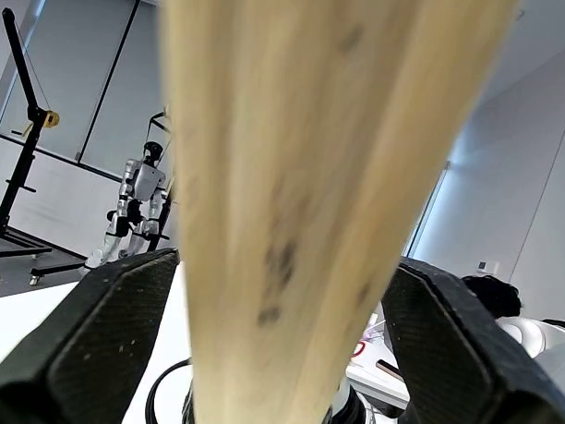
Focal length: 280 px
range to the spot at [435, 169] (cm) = 4.9
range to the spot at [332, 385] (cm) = 7.1
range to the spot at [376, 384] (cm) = 78.0
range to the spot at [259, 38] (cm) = 3.3
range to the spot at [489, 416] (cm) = 4.6
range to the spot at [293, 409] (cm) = 7.5
